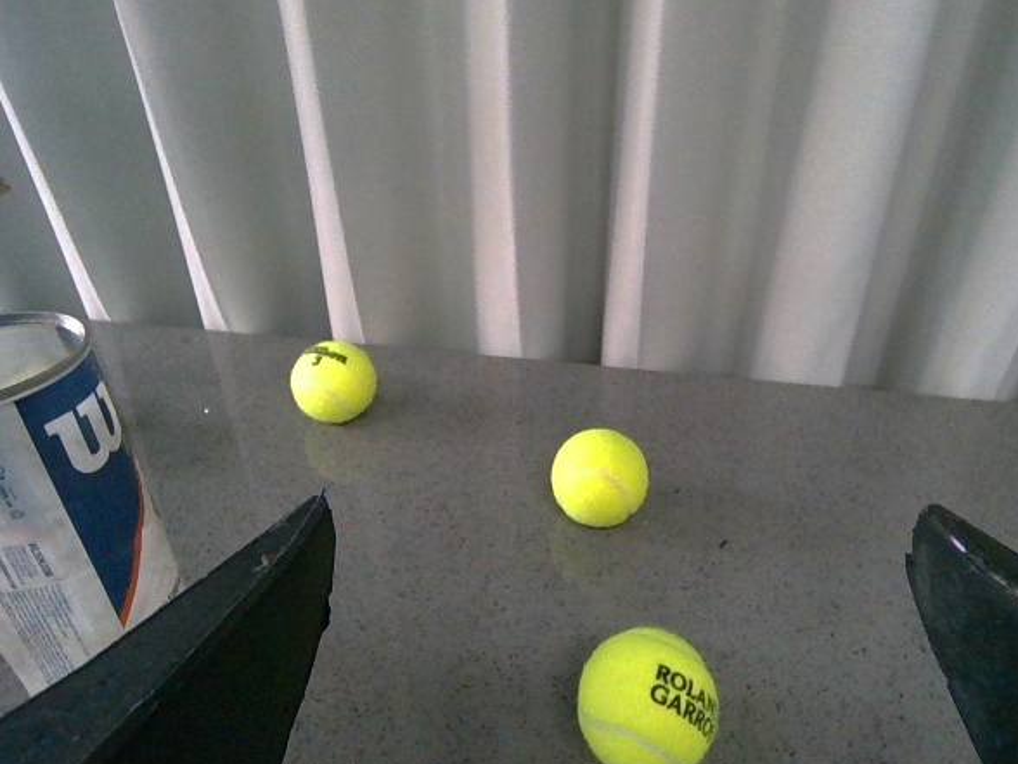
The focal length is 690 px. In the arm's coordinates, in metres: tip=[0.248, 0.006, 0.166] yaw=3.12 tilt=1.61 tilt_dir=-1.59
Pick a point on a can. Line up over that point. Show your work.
Can: pixel (87, 555)
Where the gripper would land: below the image
Offset right in the image ≈ -0.187 m
Offset up in the image ≈ 0.114 m
Image right, in the arm's axes = (cos(yaw), sin(yaw)) = (cos(3.12), sin(3.12)) = (-1.000, 0.022)
Image up, in the arm's axes = (-sin(yaw), cos(yaw)) = (-0.022, -1.000)
Move = offset right × image right + offset up × image up = -0.187 × (-1.000, 0.022) + 0.114 × (-0.022, -1.000) = (0.184, -0.118) m
New position = tip + move = (0.248, 0.006) + (0.184, -0.118) = (0.432, -0.112) m
Distance to move = √(0.184² + (-0.118)²) = 0.219 m
Lined up before the move (within 0.02 m)? 0.219 ≥ 0.02, so no
